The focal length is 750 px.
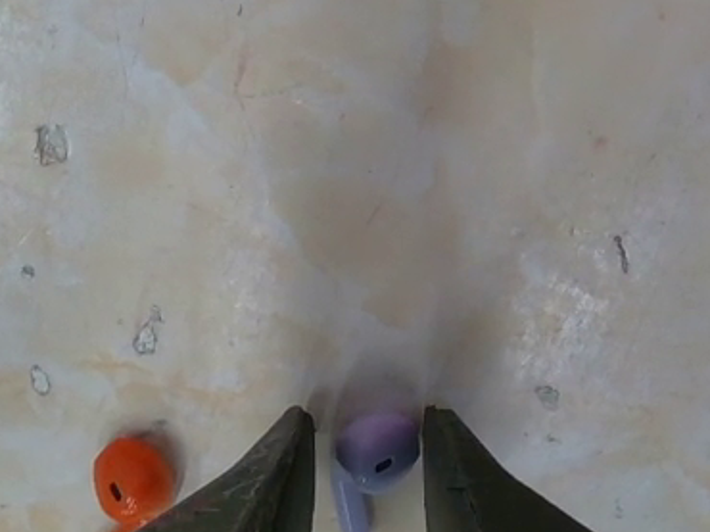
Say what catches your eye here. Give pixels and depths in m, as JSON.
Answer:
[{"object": "mottled bench", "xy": [545, 81], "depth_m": 0.130}, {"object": "lavender earbud", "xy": [377, 450], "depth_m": 0.145}]

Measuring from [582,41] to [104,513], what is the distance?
0.125 metres

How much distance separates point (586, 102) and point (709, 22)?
0.077ft

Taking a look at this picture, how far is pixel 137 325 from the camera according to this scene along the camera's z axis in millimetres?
147

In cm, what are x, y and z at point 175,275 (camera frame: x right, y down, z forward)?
(-3.4, 0.2, 14.4)

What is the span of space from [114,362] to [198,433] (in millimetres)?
22

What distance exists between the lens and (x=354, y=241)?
5.50 inches

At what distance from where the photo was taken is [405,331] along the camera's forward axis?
14.4 centimetres

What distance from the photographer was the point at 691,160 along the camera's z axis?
0.432ft

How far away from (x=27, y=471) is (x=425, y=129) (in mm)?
108

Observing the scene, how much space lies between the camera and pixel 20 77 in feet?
0.444

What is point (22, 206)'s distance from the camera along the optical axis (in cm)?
14.2

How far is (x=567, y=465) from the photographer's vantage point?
0.492 feet

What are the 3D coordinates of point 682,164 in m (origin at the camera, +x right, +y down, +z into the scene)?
(0.058, -0.018, 0.132)

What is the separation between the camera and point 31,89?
0.446 feet
